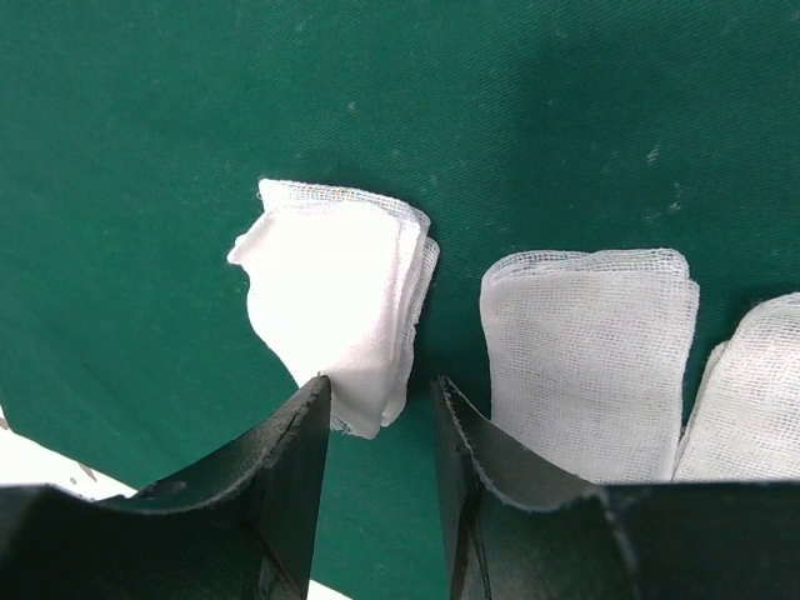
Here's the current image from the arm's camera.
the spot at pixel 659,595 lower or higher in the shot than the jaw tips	lower
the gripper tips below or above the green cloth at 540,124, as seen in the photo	below
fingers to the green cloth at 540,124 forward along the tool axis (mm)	21
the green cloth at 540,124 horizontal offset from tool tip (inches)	1.5 to the right
